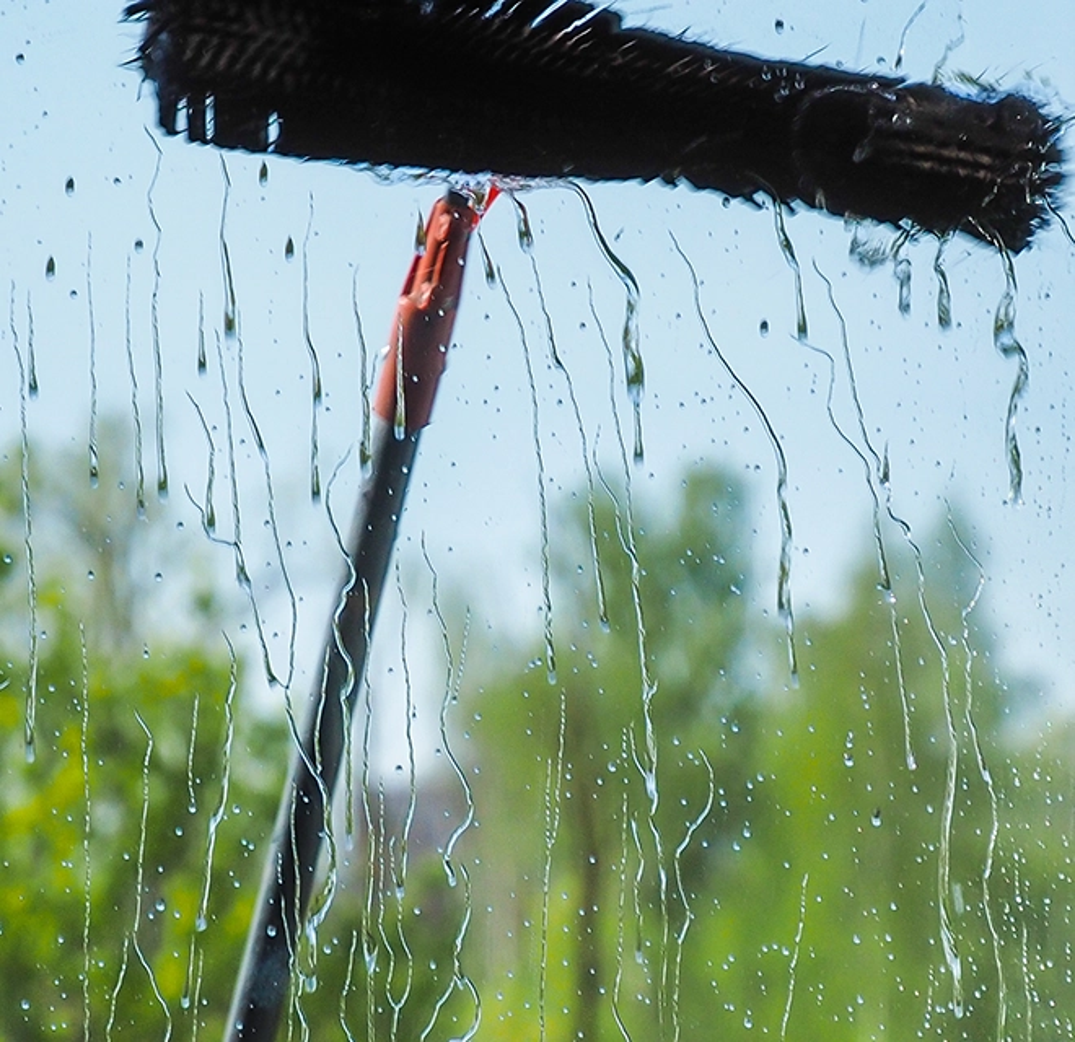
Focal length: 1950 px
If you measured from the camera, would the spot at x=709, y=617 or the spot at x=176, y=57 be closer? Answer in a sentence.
It's the spot at x=176, y=57.
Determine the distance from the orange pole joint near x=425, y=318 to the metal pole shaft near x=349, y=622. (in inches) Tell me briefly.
Just about 5.4 inches.
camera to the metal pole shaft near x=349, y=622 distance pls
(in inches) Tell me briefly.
About 32.8 inches from the camera.
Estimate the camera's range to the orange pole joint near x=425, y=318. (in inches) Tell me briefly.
Roughly 33.5 inches.
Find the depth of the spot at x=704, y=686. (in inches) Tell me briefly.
38.0 inches or so.
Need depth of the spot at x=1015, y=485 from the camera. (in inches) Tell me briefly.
Roughly 38.5 inches from the viewpoint.
